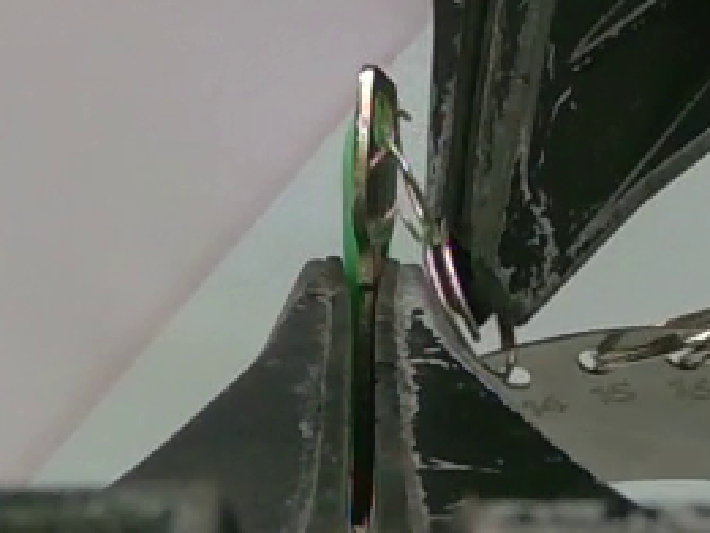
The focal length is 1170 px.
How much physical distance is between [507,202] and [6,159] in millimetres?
644

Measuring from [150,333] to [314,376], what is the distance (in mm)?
740

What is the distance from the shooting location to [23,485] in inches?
29.97

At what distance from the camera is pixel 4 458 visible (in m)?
0.764

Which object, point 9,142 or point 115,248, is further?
point 115,248

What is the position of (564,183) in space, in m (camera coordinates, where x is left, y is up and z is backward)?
(-0.029, 0.012, -0.164)

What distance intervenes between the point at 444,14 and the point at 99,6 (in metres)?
0.664

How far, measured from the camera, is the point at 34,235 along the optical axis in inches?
30.26

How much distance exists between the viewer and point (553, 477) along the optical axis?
84 mm

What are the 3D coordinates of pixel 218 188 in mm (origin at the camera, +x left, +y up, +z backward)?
(100, 58, -864)

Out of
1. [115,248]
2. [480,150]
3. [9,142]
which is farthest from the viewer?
[115,248]

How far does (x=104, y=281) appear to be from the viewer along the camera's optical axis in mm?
806

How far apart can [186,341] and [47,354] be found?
9.0 centimetres

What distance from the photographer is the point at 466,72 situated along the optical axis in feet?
0.537

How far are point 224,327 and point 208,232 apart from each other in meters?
0.104

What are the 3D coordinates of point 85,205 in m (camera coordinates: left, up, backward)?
(0.181, 0.042, -0.792)

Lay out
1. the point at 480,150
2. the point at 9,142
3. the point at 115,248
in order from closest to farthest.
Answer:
1. the point at 480,150
2. the point at 9,142
3. the point at 115,248

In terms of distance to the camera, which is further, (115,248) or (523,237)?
(115,248)

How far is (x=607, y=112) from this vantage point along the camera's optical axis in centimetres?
16.8

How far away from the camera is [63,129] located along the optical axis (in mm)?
777

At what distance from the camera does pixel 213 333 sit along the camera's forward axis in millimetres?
785
